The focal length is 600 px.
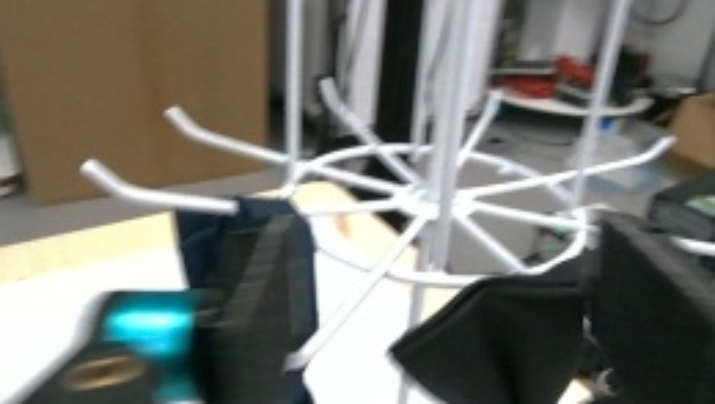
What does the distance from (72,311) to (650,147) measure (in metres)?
2.706

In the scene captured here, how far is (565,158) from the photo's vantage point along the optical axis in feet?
8.288

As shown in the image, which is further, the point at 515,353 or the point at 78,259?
the point at 78,259

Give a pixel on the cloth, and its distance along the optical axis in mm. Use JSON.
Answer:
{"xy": [521, 388], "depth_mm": 145}

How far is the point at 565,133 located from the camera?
2.779 m

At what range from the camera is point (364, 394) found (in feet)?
1.284

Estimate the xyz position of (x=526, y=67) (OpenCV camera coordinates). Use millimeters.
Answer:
(815, -645, 2875)

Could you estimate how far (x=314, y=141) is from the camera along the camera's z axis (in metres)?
2.201

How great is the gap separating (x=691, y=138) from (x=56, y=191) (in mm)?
2292

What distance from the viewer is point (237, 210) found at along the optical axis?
174 mm

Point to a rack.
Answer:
[433, 223]

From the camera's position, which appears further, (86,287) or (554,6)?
(554,6)

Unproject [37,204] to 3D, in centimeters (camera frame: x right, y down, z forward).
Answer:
(-98.4, 1.0, 187.8)

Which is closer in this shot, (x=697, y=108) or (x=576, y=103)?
(x=697, y=108)

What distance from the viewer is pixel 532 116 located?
2947 millimetres

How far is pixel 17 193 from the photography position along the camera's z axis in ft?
6.332

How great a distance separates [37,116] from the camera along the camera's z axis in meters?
1.766

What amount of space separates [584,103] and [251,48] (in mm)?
1547
